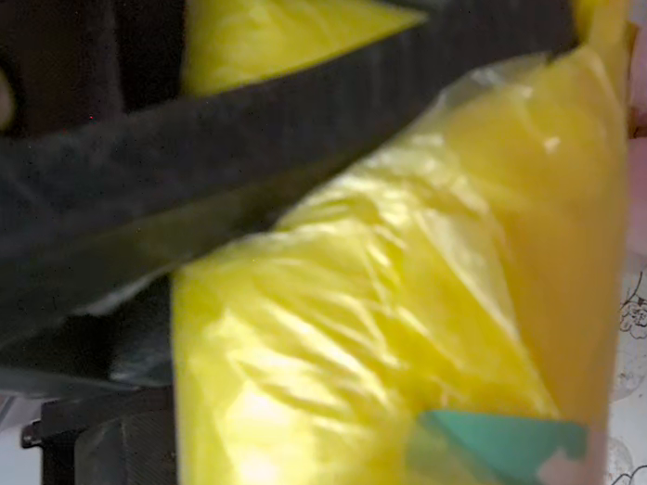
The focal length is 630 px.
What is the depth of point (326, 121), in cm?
6.9
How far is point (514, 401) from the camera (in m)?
0.071
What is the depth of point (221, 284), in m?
0.075
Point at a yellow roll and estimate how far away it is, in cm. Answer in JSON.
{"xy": [390, 351], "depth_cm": 7.0}
